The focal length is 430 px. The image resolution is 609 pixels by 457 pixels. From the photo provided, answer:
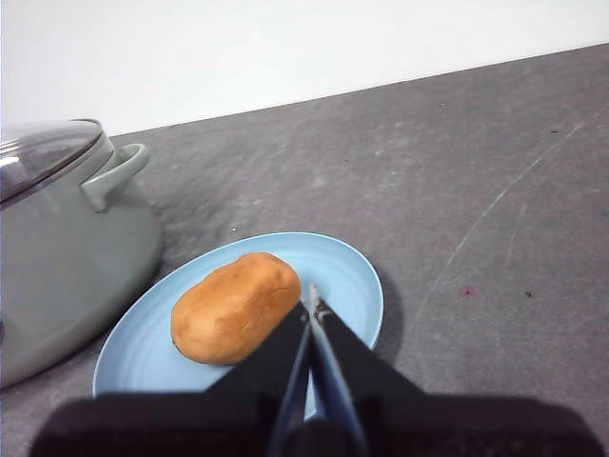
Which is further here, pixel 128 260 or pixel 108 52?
pixel 108 52

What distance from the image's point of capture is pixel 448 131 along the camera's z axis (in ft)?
1.70

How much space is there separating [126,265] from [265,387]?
0.31 meters

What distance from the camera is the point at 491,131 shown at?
0.49 m

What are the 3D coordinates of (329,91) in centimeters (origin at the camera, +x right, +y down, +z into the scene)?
(3.2, -24.7, 78.5)

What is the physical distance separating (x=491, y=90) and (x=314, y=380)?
1.906 ft

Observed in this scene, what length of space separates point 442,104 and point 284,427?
587 millimetres

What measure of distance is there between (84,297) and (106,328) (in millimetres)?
48

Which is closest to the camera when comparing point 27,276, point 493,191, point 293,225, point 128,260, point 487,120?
point 27,276

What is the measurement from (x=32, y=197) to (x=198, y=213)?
0.750 feet

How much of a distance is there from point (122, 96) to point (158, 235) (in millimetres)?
618

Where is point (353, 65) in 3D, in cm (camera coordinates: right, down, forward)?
(7.2, -28.1, 74.5)

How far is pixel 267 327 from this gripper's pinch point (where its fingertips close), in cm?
15.5

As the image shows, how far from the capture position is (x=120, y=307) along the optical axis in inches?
13.79

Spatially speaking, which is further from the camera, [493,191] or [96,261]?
[493,191]

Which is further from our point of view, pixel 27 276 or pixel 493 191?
pixel 493 191

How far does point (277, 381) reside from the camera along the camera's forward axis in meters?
0.08

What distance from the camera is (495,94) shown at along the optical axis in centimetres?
57.5

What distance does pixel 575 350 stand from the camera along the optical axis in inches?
9.40

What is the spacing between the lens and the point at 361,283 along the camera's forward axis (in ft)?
1.02

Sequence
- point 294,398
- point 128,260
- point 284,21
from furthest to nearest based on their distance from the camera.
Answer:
point 284,21
point 128,260
point 294,398

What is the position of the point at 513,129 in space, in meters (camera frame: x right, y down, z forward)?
(0.224, -0.110, 0.481)

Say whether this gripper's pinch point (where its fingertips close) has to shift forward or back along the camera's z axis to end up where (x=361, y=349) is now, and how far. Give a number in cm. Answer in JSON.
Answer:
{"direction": "back", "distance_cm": 3.8}

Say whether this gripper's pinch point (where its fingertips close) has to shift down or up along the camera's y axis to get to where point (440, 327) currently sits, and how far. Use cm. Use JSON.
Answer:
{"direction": "down", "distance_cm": 3.9}

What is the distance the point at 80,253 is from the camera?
318mm

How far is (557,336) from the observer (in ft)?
0.82

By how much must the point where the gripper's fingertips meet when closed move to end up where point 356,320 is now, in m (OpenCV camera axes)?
(0.030, 0.037, 0.157)
